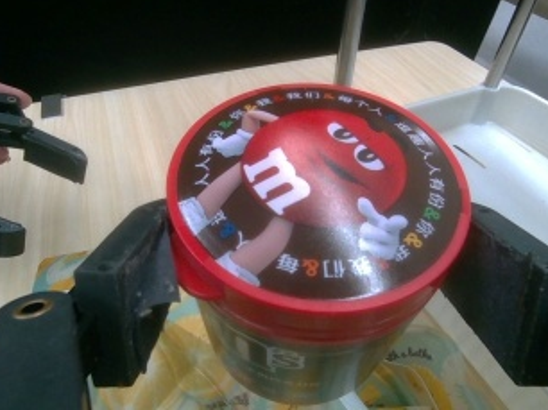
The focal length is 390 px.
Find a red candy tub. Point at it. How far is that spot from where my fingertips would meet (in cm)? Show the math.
Where the fingertips would meet: at (303, 224), depth: about 11.2 cm
Red candy tub: at (319, 210), depth: about 7.9 cm
Forward = object depth - fingertip depth = 7.9 - 11.2 = -3.3 cm
Right of the fingertips: about 0.1 cm
Down from the fingertips: about -0.5 cm
Straight-line distance = sqrt(forward^2 + right^2 + down^2) = sqrt((-3.3)^2 + 0.1^2 + (-0.5)^2) = 3.3 cm
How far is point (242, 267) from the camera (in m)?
0.072
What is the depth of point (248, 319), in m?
0.075
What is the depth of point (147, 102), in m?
0.446
